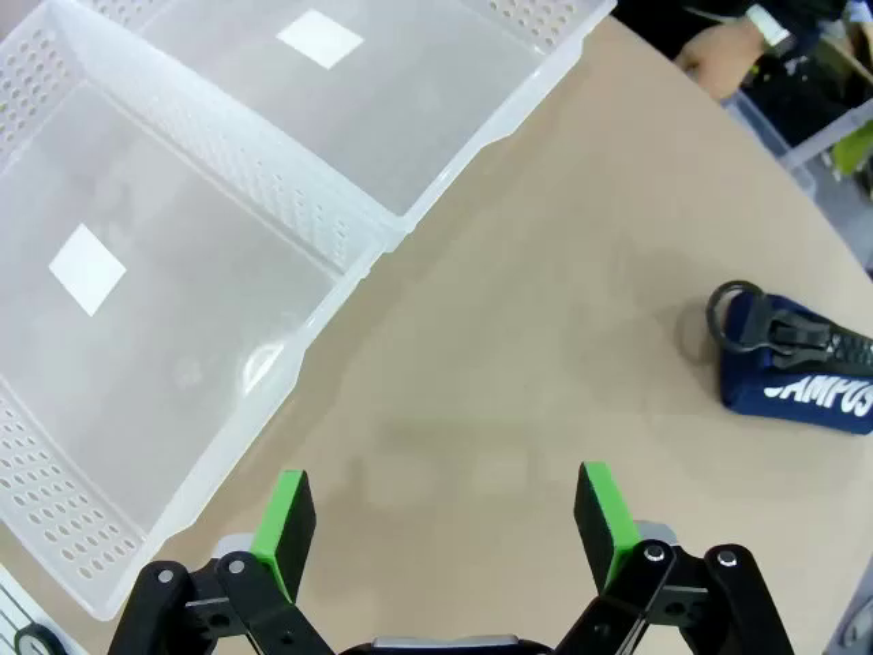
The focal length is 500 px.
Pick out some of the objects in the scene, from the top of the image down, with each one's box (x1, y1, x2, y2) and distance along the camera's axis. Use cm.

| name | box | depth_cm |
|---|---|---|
| white plastic basket | [0, 0, 383, 620] | 24.8 |
| white plastic basket | [82, 0, 615, 250] | 28.4 |

